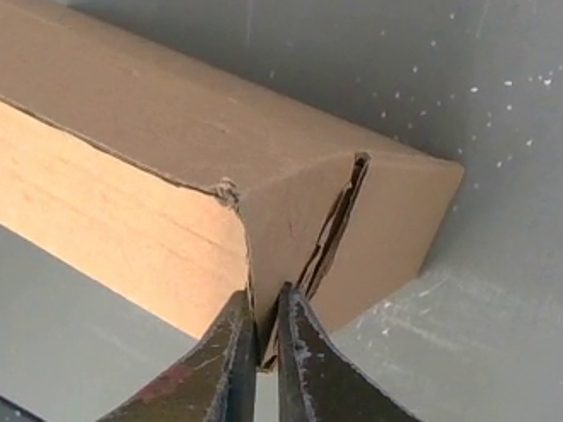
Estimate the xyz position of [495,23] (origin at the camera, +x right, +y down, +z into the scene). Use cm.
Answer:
(10.2, -9.0, 31.8)

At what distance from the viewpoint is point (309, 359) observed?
102 mm

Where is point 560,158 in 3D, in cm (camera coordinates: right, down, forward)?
(13.0, -2.5, 31.0)

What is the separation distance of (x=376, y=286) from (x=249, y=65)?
0.162 metres

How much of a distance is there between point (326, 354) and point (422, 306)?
0.242 m

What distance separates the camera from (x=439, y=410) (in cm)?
33.5

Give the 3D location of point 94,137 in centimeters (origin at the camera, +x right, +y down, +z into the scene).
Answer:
(-4.5, -1.8, 15.9)

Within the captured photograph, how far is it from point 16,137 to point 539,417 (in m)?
0.263

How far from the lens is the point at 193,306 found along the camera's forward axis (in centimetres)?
17.6

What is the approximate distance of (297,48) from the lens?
35.7 cm

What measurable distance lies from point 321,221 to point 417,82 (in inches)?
7.20

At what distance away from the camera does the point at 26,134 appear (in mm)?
194

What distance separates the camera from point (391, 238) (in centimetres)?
25.2

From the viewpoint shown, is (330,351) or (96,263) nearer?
(330,351)

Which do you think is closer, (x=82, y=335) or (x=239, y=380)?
(x=239, y=380)

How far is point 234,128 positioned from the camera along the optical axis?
0.175m

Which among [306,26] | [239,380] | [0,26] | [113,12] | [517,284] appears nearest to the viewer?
[239,380]

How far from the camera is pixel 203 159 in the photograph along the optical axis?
153 mm

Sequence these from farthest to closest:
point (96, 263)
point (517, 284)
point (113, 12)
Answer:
point (113, 12) > point (517, 284) > point (96, 263)

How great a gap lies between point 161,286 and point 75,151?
0.148 feet

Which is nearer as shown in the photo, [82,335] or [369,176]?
[369,176]

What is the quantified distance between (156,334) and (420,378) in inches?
6.19

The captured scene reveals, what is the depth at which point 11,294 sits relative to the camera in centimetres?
44.0
